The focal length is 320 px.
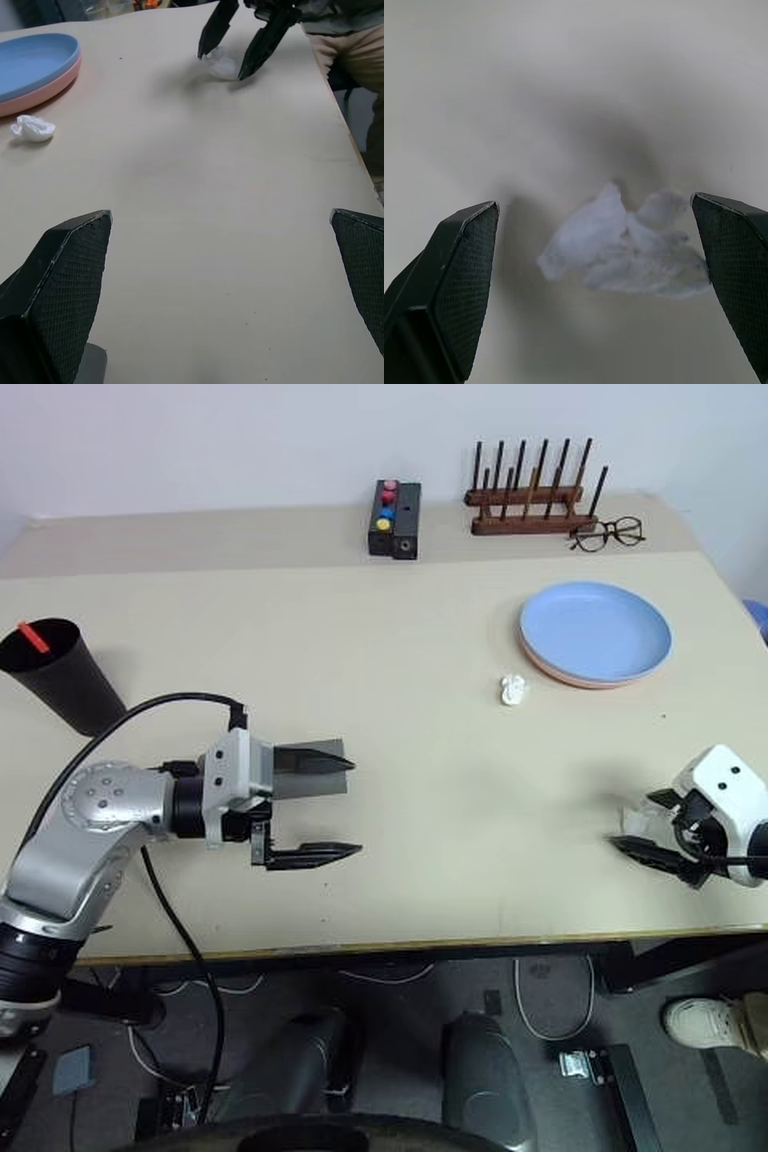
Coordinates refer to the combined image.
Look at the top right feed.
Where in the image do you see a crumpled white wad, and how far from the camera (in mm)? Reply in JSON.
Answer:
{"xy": [627, 245], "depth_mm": 110}

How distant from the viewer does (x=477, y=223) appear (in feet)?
0.261

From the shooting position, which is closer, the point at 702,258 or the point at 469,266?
the point at 469,266

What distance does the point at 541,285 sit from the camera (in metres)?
0.109

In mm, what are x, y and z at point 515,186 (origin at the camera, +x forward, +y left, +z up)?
(123, 24, 2)

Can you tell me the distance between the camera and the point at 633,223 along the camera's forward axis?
11.5cm

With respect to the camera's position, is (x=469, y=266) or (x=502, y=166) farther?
(x=502, y=166)

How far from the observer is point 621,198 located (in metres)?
0.121

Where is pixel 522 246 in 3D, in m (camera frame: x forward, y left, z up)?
(0.114, 0.020, -0.020)

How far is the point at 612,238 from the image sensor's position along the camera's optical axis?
11.2 cm

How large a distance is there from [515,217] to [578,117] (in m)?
0.051

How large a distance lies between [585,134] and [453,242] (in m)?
0.081

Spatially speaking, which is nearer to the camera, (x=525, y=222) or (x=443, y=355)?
(x=443, y=355)

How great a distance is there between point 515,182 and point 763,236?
0.281ft

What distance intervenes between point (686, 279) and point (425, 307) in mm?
80

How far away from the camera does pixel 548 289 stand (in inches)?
4.26

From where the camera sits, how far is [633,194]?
12.1 centimetres

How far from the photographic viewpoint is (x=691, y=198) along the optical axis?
118 millimetres
